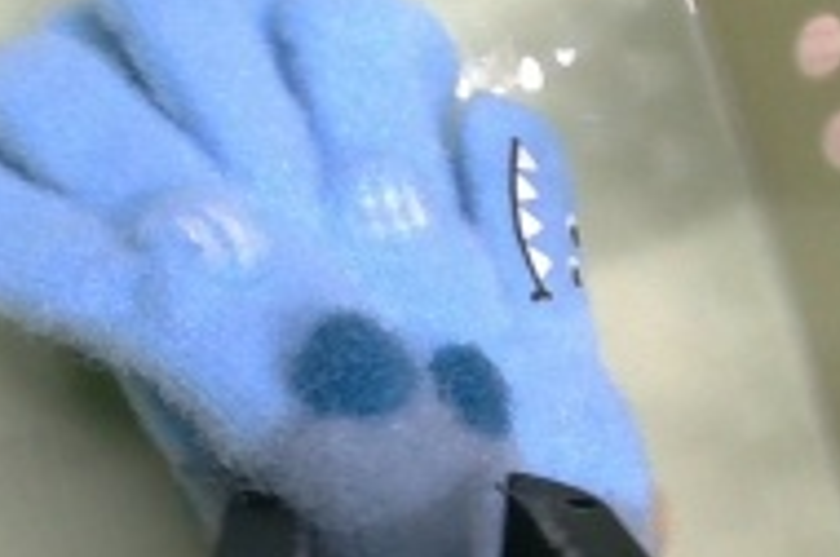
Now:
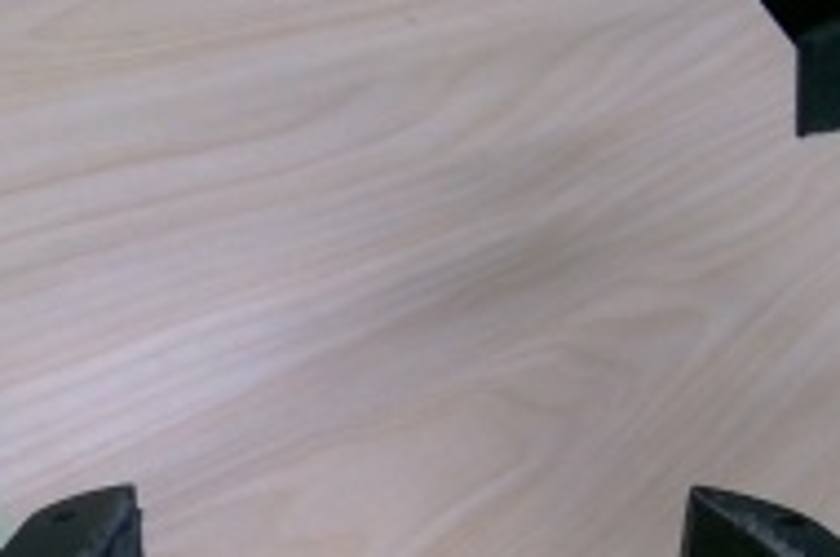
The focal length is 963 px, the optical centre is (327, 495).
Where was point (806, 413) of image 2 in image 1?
out of view
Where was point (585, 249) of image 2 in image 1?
out of view
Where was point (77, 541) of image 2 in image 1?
on the gripper
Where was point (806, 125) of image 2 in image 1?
out of view
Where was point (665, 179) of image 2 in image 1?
out of view
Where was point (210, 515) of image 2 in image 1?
out of view
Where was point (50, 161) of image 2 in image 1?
out of view
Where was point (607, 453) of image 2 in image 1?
out of view
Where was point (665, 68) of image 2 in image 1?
out of view
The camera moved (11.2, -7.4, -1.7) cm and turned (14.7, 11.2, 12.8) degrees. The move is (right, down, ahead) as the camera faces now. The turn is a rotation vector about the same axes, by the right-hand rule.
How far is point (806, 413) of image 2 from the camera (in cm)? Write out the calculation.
In image 1: out of view, so can't triangulate
Estimated depth ~ 38.7 cm
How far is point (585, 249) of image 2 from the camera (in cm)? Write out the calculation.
In image 1: out of view, so can't triangulate
Estimated depth ~ 36.6 cm
